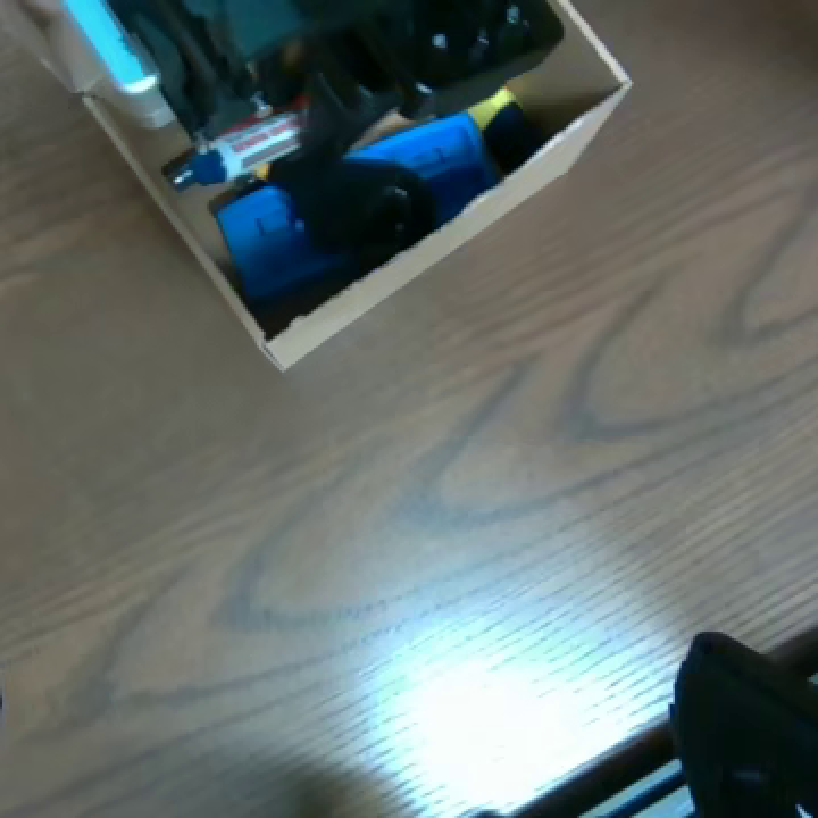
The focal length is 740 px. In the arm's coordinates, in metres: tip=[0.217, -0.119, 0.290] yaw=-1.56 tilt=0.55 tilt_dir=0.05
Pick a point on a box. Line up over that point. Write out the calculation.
Box: at (573, 89)
Spot straight below the gripper: (338, 525)
Offset right in the picture ≈ 0.106 m
Offset up in the picture ≈ 0.203 m
Picture right, in the arm's axes = (cos(yaw), sin(yaw)) = (cos(-1.56), sin(-1.56)) = (0.011, -1.000)
Picture up, in the arm's axes = (-sin(yaw), cos(yaw)) = (1.000, 0.011)
Move = offset right × picture right + offset up × picture up = 0.106 × (0.011, -1.000) + 0.203 × (1.000, 0.011) = (0.204, -0.104) m
New position = tip + move = (0.217, -0.119) + (0.204, -0.104) = (0.421, -0.223) m
Length of the move = √(0.204² + (-0.104)²) = 0.229 m
Lined up to begin with (within 0.02 m)? 0.229 ≥ 0.02, so no
